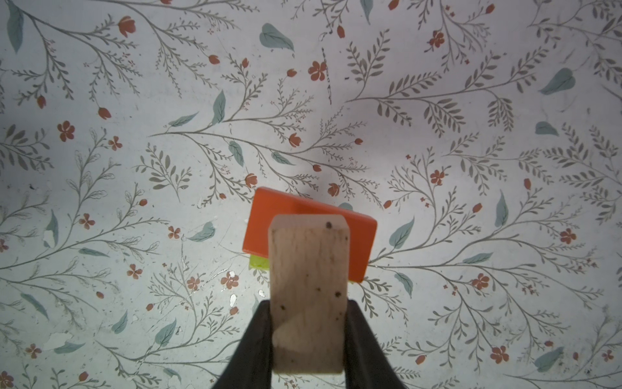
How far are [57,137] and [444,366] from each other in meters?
0.42

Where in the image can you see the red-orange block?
(293, 208)

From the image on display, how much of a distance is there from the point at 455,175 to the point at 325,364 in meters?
0.19

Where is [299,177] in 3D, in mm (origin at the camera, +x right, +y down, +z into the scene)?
(-8, -10, 203)

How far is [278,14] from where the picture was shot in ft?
0.62

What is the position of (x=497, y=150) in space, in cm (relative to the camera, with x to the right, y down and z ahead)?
(17.4, -3.4, 20.0)

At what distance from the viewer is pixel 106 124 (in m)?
0.20

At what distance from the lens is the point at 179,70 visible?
0.19 meters

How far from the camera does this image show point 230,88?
19.5 centimetres

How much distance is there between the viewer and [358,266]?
10.3cm

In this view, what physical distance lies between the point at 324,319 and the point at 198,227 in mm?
168

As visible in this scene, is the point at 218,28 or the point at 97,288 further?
the point at 97,288

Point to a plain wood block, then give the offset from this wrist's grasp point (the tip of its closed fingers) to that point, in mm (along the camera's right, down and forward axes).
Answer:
[307,269], offset (1, -24, -18)

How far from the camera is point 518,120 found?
0.649 ft

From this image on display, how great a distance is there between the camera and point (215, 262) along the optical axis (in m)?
0.21

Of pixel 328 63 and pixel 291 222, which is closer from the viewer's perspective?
pixel 291 222

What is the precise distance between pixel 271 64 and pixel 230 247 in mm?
162

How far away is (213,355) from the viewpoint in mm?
218
